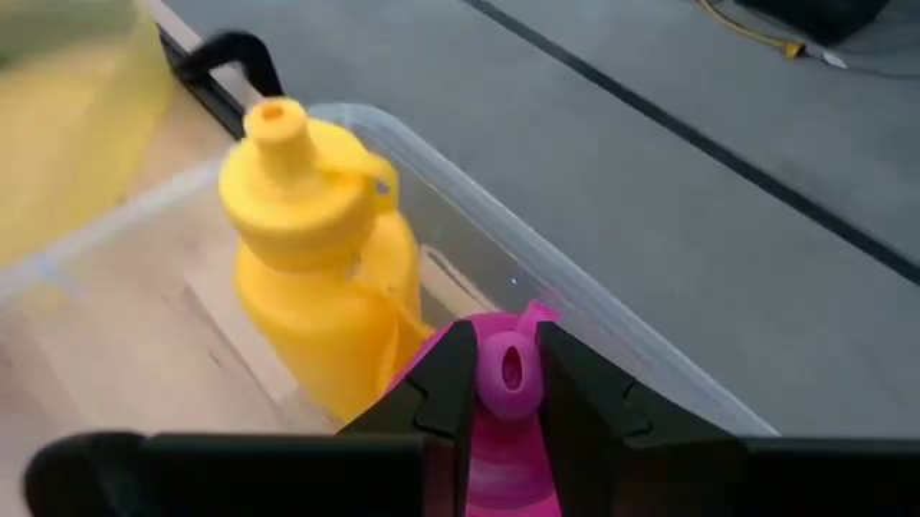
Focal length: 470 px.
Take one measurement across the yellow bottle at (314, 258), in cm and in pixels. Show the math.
Actual size ≈ 6.7 cm
Endpoints: (236, 272), (414, 242)
Apparent size = √((414 - 236)² + (272 - 242)²) = 181 px
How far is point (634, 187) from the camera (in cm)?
153.5
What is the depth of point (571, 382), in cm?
7.6
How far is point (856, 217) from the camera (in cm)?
149.2
